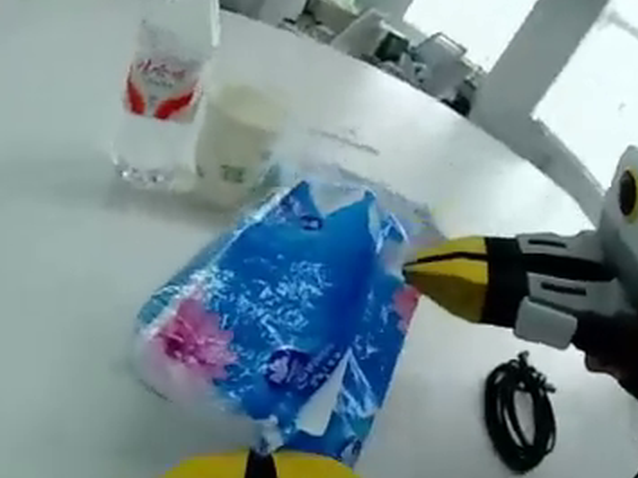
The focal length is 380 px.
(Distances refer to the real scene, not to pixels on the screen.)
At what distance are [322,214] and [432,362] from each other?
16.1 cm

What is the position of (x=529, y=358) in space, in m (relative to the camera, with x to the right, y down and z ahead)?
(0.212, 0.113, 0.323)

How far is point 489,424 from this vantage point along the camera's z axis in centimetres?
25.0

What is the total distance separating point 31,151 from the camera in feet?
0.77

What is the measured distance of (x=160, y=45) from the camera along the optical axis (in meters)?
0.20

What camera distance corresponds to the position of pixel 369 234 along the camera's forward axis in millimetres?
182

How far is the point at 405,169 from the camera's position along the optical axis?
45.1 centimetres

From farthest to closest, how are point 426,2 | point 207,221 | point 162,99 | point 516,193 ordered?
point 426,2 → point 516,193 → point 207,221 → point 162,99

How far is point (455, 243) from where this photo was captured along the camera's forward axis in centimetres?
20.2

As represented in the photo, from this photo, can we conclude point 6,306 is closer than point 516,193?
Yes

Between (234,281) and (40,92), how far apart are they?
0.33 metres

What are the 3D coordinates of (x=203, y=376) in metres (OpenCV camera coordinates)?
(-0.036, 0.044, 0.112)

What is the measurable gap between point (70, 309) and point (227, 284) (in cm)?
11.6

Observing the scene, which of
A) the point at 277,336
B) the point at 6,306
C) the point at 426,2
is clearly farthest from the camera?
the point at 426,2

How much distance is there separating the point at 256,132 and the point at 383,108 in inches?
14.60

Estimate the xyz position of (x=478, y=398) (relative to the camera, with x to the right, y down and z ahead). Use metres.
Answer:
(0.130, 0.122, 0.264)

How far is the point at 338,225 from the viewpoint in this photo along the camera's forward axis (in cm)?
17.6

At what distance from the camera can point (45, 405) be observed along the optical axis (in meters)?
0.14

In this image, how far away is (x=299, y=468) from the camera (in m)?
0.09

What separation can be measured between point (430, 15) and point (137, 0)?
3.85 m

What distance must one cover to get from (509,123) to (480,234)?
252.7 cm

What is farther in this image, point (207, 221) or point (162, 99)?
point (207, 221)
